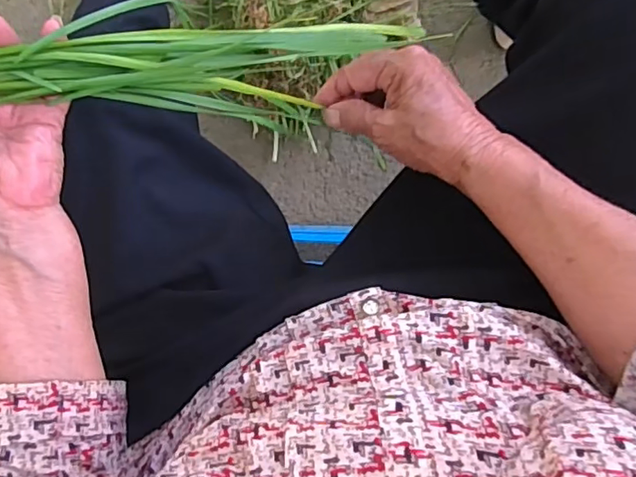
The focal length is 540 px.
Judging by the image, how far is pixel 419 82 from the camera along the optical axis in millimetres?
354

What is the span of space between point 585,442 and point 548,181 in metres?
0.149

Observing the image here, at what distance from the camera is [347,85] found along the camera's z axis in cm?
39.3

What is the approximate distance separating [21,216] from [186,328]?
0.491 ft

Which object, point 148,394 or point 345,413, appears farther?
point 148,394

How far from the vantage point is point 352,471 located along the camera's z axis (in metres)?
0.251

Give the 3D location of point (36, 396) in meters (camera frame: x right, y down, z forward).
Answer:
(-0.148, 0.082, 0.269)

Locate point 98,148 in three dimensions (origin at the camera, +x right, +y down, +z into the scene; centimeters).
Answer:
(-17.2, -7.1, 39.8)

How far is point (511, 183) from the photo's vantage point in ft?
1.105

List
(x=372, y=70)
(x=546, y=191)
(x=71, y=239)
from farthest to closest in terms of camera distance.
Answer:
(x=372, y=70) → (x=546, y=191) → (x=71, y=239)

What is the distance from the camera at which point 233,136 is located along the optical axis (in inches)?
31.44

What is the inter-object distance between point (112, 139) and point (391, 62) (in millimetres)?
218

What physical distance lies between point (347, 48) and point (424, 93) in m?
0.057

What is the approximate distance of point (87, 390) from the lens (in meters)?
0.290

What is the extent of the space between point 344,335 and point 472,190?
0.123 metres

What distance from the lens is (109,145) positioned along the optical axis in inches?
15.93

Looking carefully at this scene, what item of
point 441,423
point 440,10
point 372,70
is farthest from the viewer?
point 440,10

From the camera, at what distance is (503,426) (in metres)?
0.269

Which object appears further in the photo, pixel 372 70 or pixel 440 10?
pixel 440 10

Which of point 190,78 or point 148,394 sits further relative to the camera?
point 148,394

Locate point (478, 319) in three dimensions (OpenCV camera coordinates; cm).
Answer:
(8.4, 4.3, 31.7)

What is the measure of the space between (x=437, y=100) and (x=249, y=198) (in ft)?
0.602

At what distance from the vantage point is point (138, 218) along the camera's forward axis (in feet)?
1.305
